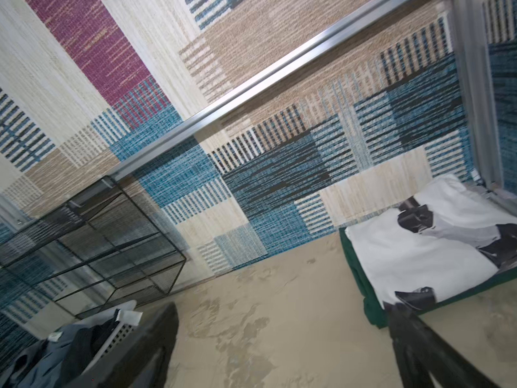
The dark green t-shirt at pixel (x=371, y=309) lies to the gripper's right.
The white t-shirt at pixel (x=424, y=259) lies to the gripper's right.
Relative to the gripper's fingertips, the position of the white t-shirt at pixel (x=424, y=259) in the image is higher.
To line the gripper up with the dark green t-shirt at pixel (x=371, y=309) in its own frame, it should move 13.6 cm to the right and 21.6 cm down.
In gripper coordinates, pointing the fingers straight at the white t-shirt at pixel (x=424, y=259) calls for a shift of 21.5 cm to the right and 14.8 cm down.
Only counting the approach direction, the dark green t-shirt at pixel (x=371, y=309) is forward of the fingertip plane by 16.2 cm.
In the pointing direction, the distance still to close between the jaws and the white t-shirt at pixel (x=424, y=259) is 19.0 cm.
